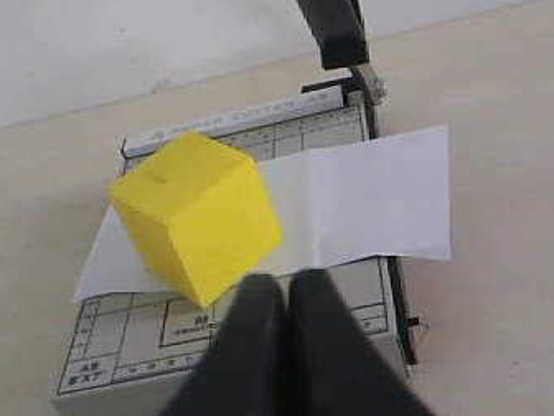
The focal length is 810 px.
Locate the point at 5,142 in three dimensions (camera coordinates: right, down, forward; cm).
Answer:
(-24.4, -5.9, 73.3)

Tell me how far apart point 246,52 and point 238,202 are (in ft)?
0.97

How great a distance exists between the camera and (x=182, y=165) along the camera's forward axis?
43.7 cm

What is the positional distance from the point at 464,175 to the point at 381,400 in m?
0.45

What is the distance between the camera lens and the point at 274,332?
0.327 ft

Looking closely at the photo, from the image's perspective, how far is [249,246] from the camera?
444mm

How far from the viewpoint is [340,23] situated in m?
0.35

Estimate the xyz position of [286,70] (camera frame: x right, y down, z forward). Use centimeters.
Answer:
(0.8, -11.7, 68.4)

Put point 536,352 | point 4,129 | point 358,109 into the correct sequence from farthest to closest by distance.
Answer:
point 4,129 > point 358,109 > point 536,352

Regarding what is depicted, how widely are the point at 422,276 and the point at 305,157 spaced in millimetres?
107

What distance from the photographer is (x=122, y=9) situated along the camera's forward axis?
67.0 cm

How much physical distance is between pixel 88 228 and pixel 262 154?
0.490 feet

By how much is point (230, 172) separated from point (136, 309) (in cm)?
9.6

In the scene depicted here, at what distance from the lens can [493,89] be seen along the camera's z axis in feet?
1.89

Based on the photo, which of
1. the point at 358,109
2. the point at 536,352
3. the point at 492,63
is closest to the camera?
the point at 536,352

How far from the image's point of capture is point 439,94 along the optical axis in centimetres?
58.9

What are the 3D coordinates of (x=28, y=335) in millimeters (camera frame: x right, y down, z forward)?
(-155, 78, 523)

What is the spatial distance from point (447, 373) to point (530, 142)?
18.2 cm

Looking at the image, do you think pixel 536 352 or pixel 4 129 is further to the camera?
pixel 4 129

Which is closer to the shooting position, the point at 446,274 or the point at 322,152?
the point at 446,274

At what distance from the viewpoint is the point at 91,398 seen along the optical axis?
42.1cm

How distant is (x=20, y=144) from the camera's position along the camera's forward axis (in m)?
0.72

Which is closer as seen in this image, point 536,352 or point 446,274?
point 536,352
